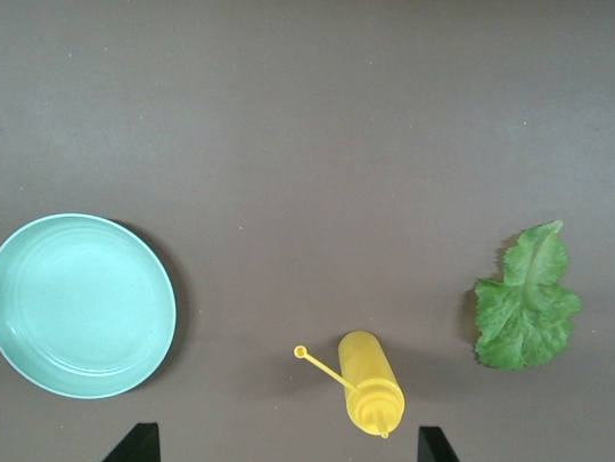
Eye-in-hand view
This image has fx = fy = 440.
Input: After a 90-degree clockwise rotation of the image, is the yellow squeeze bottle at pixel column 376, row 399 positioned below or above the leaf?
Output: above
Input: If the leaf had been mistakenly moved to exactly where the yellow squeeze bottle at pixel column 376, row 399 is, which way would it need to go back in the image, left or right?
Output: right
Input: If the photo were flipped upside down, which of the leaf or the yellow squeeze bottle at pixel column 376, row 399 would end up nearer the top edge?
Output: the yellow squeeze bottle
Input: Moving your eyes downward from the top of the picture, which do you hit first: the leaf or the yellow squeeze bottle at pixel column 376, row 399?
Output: the leaf
